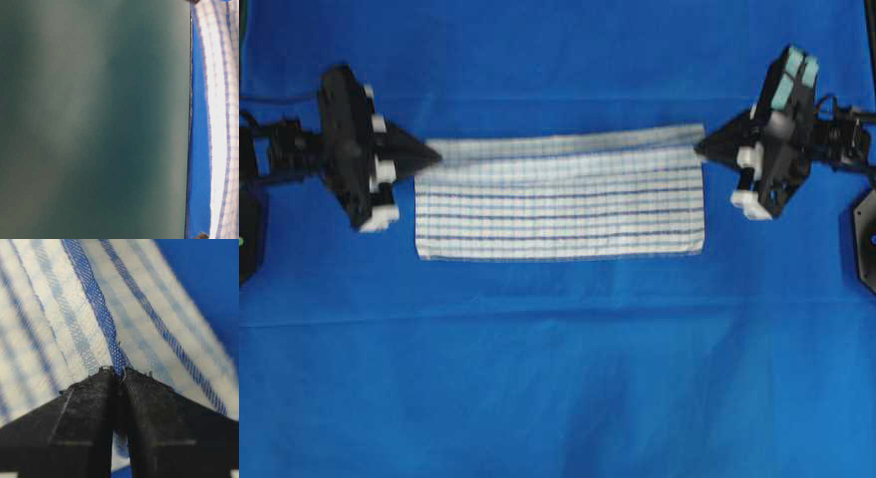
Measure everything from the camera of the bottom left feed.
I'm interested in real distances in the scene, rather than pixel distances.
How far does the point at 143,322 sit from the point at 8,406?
0.255 feet

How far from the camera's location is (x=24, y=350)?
243mm

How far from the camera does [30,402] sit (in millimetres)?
236

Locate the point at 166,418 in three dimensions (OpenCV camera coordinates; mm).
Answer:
(9, 12, 100)

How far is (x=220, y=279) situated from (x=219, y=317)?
2.2 centimetres

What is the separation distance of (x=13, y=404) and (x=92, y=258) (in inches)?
3.47

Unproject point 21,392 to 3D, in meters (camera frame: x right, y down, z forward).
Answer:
(-0.046, 0.016, 0.237)

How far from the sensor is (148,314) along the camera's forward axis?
0.254 metres

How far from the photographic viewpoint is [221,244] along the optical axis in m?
0.274

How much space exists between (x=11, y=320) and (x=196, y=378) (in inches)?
3.71

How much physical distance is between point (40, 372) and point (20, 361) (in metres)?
0.011

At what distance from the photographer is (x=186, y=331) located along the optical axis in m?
0.251

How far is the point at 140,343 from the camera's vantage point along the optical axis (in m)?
0.248

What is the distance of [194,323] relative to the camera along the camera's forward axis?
0.833 feet

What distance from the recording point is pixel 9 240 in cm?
25.9

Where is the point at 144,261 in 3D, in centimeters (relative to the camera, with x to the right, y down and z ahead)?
(1.3, -5.1, 26.9)

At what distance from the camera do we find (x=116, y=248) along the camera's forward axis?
27.0 centimetres
